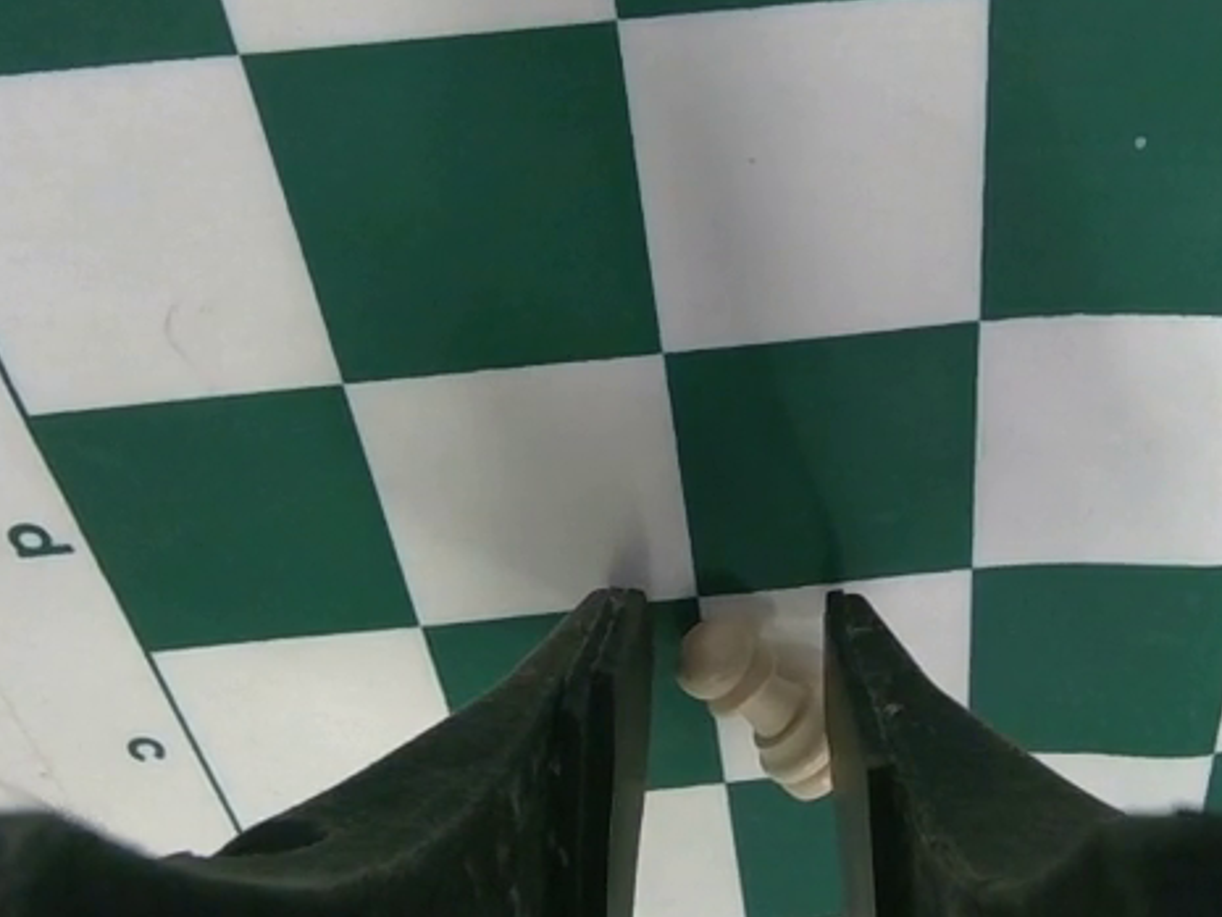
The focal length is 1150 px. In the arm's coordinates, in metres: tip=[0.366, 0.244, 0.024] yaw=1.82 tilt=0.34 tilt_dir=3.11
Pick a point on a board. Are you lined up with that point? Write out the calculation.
Board: pixel (1141, 248)
Where the gripper would land: (731, 592)
Gap right in the picture ≈ 0.048 m
Gap up in the picture ≈ 0.047 m
Picture right, in the arm's axes = (cos(yaw), sin(yaw)) = (cos(1.82), sin(1.82)) = (-0.247, 0.969)
Picture up, in the arm's axes = (-sin(yaw), cos(yaw)) = (-0.969, -0.247)
Move = gap right * picture right + gap up * picture up = 0.048 * (-0.247, 0.969) + 0.047 * (-0.969, -0.247) = (-0.057, 0.035) m
Goal = tip + move = (0.366, 0.244) + (-0.057, 0.035) = (0.309, 0.279) m
Distance to move = sqrt((-0.057)^2 + 0.035^2) = 0.067 m
Lined up (within 0.02 m)? 0.067 >= 0.02, so no
